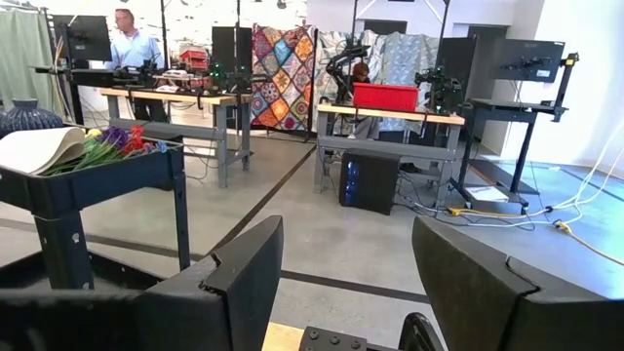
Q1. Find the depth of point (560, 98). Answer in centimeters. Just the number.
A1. 238

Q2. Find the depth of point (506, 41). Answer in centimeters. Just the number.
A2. 251

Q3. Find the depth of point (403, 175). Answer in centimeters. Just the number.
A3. 279

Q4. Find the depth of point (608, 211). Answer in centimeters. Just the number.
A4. 301

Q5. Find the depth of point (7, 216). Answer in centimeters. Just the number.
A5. 214

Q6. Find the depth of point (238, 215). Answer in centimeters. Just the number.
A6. 241

